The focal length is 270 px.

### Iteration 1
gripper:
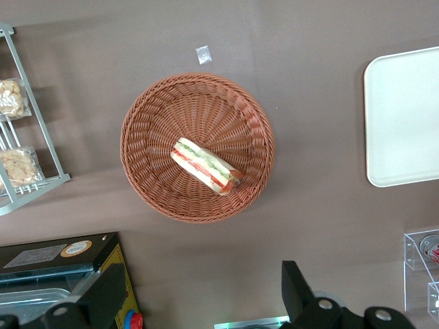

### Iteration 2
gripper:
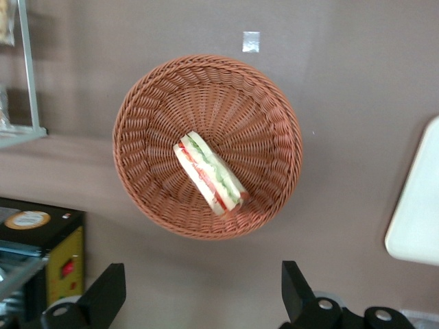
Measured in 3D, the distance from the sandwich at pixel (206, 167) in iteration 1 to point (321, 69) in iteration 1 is 29.5 cm.
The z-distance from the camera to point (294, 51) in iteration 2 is 41.4 cm.
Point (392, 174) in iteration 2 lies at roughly 45.7 cm from the camera.
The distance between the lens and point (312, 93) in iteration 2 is 42.9 cm.
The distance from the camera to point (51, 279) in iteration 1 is 50.9 cm.
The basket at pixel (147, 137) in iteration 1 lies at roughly 54.7 cm from the camera.
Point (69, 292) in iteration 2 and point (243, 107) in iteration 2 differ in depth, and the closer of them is point (243, 107) in iteration 2.
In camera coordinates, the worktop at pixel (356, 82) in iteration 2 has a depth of 41.9 cm.
